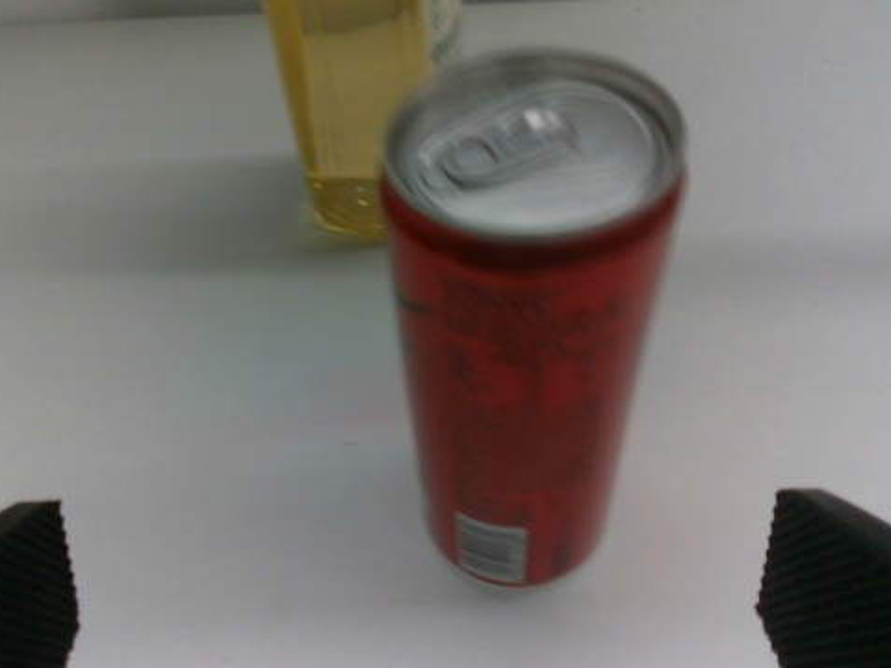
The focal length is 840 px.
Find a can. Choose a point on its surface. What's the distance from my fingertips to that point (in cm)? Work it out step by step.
Where the fingertips would meet: pixel (428, 565), depth ≈ 11.9 cm
Can: pixel (533, 177), depth ≈ 14.3 cm
Ahead = object depth − fingertip depth = 14.3 − 11.9 = 2.4 cm
Right of the fingertips ≈ 1.9 cm
Down from the fingertips ≈ -6.0 cm
Distance = √(ahead² + right² + down²) = √(2.4² + 1.9² + (-6.0)²) = 6.7 cm
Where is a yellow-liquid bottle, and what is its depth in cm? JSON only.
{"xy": [357, 45], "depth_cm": 27.4}
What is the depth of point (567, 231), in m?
0.136
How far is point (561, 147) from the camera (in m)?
0.147
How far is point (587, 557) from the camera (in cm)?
24.7
